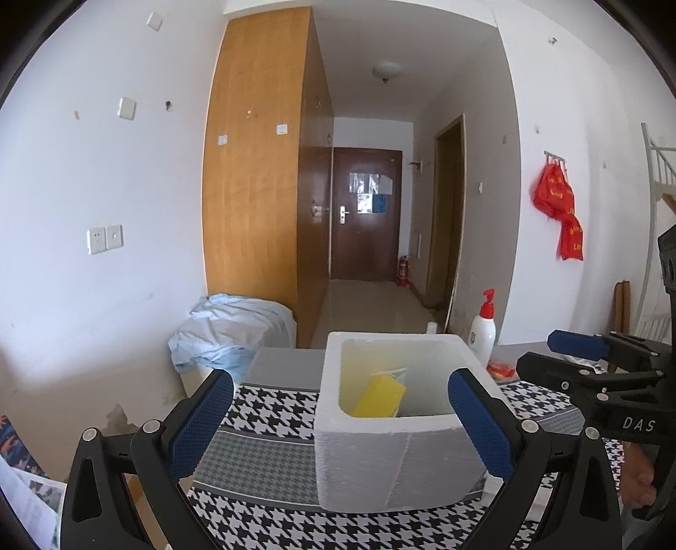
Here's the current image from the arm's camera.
The surface at (172, 119) sits 0.855 meters from the camera.
As for the surface at (241, 370) and the white foam box at (393, 461), the farther away is the surface at (241, 370).
Measured from the camera, the surface at (426, 146) is 2.798 meters away.
The depth of the surface at (392, 328) is 2.463 meters.
The segment joining the white foam box at (393, 461) and the surface at (241, 370) has a length of 1.022 meters.
Comparing the surface at (208, 254) and the surface at (199, 435), the more distant object is the surface at (208, 254).
The distance separating the surface at (199, 435) and the surface at (392, 328) is roughly 2.470 meters.
